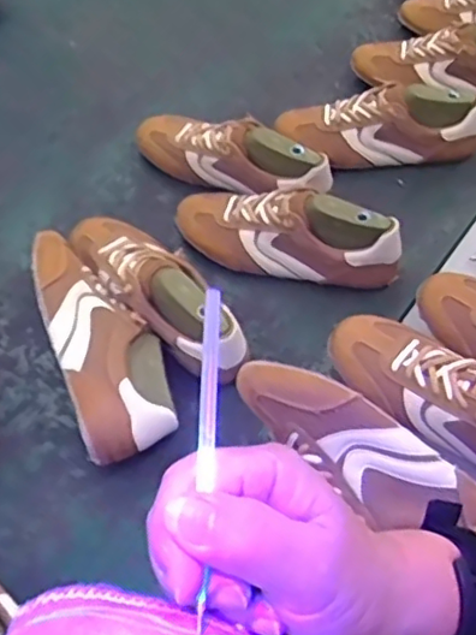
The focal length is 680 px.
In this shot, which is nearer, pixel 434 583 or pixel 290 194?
pixel 434 583

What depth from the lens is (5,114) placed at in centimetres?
95.2

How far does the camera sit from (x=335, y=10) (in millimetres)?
1090

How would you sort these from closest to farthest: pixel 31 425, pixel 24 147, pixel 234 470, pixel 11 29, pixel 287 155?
pixel 234 470 < pixel 31 425 < pixel 287 155 < pixel 24 147 < pixel 11 29

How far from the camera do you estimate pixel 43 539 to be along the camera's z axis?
0.65 metres

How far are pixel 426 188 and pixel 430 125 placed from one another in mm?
84

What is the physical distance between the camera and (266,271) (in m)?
0.79

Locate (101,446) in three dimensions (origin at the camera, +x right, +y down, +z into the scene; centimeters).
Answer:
(-12.1, 11.3, 64.4)

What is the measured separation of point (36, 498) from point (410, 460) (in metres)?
0.35

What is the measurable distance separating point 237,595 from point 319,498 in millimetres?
45

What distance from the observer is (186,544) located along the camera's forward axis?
246mm

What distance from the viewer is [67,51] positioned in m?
1.05

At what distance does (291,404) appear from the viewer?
55.6 centimetres

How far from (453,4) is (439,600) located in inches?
38.22

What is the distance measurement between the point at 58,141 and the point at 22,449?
1.413 feet

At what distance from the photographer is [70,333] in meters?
0.67

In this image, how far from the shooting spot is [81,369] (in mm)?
654

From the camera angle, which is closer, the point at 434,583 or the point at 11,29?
the point at 434,583

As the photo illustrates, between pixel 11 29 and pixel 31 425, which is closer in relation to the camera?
pixel 31 425

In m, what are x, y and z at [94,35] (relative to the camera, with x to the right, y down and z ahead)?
(-0.233, -0.458, 1.071)

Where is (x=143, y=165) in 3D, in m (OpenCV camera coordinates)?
(-0.124, -0.204, 0.893)

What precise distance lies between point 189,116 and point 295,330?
0.36m

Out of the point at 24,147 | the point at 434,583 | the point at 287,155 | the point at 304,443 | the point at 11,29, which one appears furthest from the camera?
the point at 11,29
